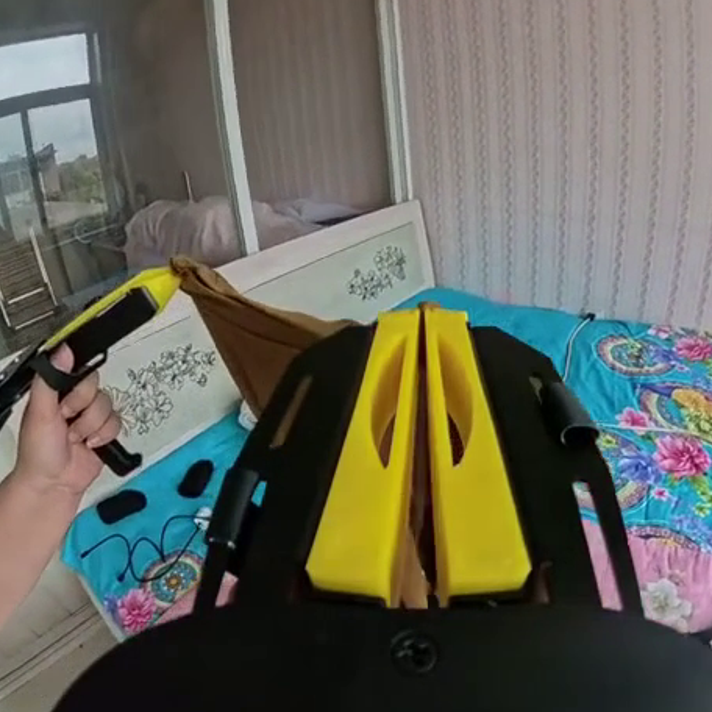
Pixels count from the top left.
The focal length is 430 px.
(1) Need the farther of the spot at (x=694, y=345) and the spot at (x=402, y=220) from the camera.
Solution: That would be the spot at (x=402, y=220).
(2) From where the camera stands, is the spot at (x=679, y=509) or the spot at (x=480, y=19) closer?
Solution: Going with the spot at (x=679, y=509).
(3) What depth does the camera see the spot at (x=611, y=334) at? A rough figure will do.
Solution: I'd say 1.9 m.
